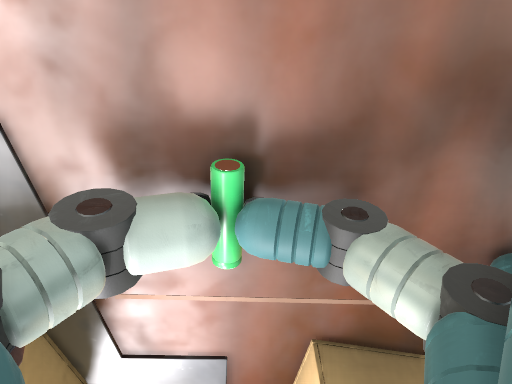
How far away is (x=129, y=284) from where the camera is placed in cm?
16.6

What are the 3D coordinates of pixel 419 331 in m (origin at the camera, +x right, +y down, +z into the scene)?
(0.053, 0.045, 0.139)

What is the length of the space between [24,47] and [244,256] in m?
0.135

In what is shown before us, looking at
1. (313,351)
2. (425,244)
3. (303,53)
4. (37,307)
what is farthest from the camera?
(313,351)

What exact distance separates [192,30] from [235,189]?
0.212 feet

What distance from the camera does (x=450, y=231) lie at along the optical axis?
218 mm

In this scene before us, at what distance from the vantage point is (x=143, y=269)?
0.162 m

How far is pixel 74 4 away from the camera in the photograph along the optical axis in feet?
0.530

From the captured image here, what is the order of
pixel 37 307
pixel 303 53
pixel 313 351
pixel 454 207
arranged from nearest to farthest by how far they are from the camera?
pixel 37 307, pixel 303 53, pixel 454 207, pixel 313 351

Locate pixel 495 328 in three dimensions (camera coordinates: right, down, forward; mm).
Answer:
(64, 37, 115)

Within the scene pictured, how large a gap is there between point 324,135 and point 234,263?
70 mm

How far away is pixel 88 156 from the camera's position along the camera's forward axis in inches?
7.56

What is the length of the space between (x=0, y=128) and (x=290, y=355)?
0.644 feet

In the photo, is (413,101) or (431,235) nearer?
(413,101)

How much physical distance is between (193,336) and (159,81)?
14.8 centimetres

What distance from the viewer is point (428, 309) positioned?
5.29 inches

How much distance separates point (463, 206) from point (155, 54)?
0.160m

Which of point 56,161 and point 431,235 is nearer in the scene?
point 56,161

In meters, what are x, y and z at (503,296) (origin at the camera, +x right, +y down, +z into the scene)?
(0.073, 0.031, 0.127)

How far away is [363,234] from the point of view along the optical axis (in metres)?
0.157

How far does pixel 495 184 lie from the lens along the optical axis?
8.07 inches

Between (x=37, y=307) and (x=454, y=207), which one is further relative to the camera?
(x=454, y=207)

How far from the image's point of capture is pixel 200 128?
0.613ft
